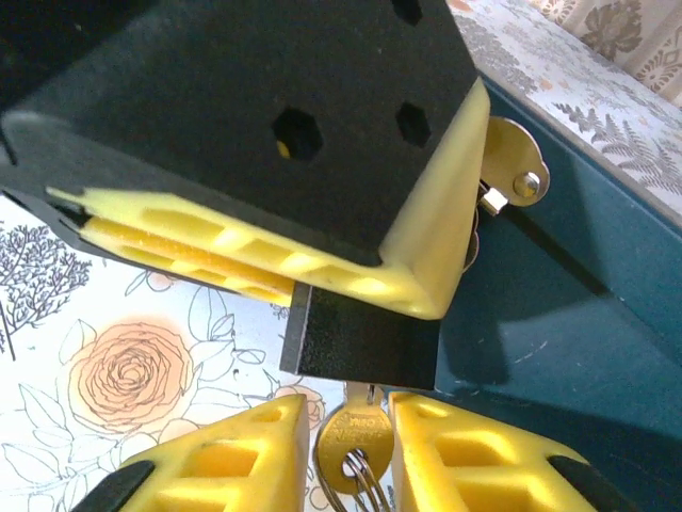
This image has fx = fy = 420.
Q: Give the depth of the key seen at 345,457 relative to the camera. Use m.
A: Roughly 0.084 m.
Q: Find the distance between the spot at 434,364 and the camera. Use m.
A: Roughly 0.081 m.
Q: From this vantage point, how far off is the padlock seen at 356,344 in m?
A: Roughly 0.070 m.
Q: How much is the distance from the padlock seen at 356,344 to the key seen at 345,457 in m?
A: Roughly 0.029 m.
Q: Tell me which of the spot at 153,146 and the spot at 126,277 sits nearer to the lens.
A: The spot at 153,146.
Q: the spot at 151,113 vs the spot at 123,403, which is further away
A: The spot at 123,403.
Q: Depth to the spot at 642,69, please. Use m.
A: Roughly 0.481 m.
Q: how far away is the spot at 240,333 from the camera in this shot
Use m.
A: Roughly 0.158 m.
